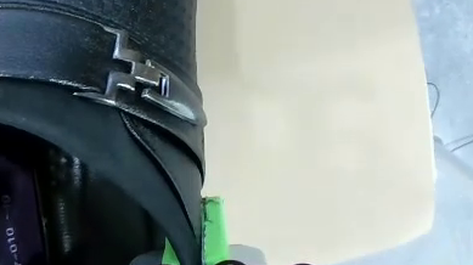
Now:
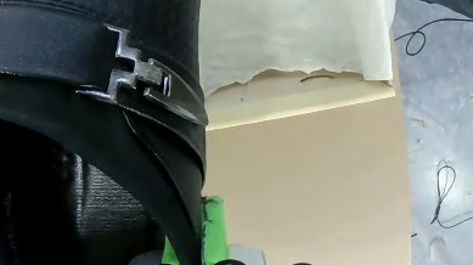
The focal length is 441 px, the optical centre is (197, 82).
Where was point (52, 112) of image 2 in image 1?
on the gripper
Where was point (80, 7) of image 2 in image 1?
on the gripper
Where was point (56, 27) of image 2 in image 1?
on the gripper
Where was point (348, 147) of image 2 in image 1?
out of view
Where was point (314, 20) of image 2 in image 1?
out of view
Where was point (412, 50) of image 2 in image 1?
out of view
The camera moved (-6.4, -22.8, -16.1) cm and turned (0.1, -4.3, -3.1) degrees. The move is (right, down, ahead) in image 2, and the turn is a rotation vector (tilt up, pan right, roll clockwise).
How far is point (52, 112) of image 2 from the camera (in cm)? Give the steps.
Same point in image 1: it moves with the camera, so can't triangulate
Estimated depth ≈ 9.1 cm
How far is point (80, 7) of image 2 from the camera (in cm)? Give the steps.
Same point in image 1: it moves with the camera, so can't triangulate
Estimated depth ≈ 10.5 cm
